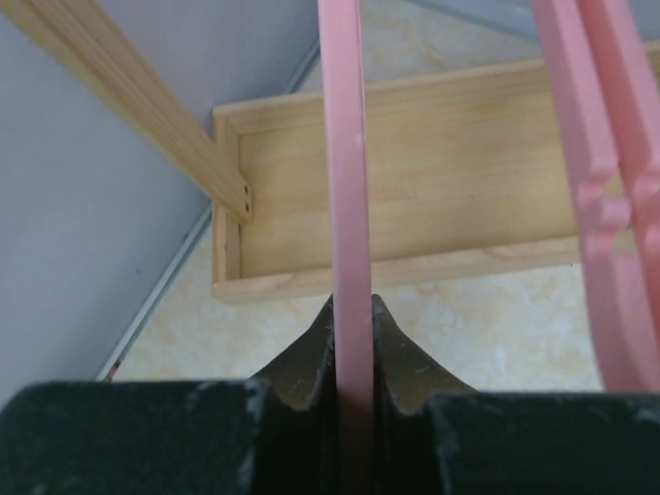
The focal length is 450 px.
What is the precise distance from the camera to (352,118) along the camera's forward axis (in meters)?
0.08

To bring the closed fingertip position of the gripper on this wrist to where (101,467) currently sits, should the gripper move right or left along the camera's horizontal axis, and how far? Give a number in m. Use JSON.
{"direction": "left", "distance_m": 0.025}

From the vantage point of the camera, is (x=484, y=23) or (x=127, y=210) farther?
(x=484, y=23)

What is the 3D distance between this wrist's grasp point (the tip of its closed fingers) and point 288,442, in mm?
111

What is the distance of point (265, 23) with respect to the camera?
21.45 inches

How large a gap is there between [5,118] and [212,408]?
1.287 feet

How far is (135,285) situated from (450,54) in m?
0.50

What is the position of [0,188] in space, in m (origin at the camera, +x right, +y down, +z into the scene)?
(-0.254, -0.046, 0.357)

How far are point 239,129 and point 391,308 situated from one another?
29.3cm

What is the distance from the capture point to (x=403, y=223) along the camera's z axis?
20.11 inches

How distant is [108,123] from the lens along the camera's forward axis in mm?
417

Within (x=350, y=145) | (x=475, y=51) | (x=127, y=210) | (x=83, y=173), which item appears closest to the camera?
(x=350, y=145)

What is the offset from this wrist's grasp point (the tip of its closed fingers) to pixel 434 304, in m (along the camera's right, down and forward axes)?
(0.106, 0.043, 0.333)

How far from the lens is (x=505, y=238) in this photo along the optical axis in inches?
19.12

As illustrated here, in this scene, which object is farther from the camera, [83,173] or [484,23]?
[484,23]

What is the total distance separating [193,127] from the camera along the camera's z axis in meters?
0.39

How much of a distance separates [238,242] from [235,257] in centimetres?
2.3

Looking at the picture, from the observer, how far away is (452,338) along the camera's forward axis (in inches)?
18.45

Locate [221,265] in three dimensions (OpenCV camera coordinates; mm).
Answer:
(-115, 19, 481)

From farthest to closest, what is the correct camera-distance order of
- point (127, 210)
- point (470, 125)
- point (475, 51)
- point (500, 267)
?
point (475, 51) > point (470, 125) > point (127, 210) > point (500, 267)

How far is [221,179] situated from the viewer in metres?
0.45

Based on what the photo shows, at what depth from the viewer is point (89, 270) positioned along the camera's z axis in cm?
47.9

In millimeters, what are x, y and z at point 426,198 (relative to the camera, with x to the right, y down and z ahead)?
(113, -57, 516)

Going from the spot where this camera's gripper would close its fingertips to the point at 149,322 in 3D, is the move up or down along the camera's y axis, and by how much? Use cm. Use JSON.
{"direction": "down", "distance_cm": 6.8}

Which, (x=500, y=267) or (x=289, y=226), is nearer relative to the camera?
(x=500, y=267)

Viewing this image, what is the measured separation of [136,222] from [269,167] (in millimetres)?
166

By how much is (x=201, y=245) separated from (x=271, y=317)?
0.420ft
